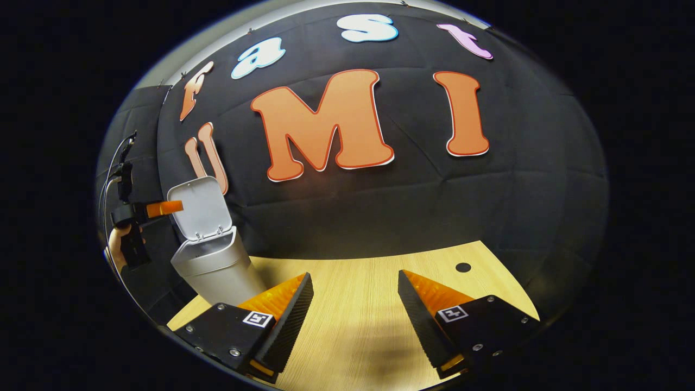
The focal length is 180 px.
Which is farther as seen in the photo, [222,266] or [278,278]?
[278,278]

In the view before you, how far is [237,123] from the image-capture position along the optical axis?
1.686ft

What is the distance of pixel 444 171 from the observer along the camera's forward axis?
20.32 inches

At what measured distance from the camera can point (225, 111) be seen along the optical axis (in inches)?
19.49

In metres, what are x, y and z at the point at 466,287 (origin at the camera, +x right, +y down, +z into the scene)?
(0.385, 0.325, 0.401)

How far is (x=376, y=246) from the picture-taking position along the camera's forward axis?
0.67m

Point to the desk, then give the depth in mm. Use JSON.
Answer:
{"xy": [358, 271], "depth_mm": 597}

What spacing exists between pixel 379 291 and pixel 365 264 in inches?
6.64

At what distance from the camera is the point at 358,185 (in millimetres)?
569

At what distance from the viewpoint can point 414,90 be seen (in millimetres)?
417

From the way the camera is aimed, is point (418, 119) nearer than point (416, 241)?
Yes

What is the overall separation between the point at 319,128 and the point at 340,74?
0.22 metres

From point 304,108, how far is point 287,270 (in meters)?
0.69

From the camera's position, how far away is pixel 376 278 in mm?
546

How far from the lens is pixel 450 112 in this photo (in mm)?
427

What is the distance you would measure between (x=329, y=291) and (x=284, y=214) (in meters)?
0.37

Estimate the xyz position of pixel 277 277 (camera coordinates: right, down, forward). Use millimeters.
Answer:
(-284, 354, 591)
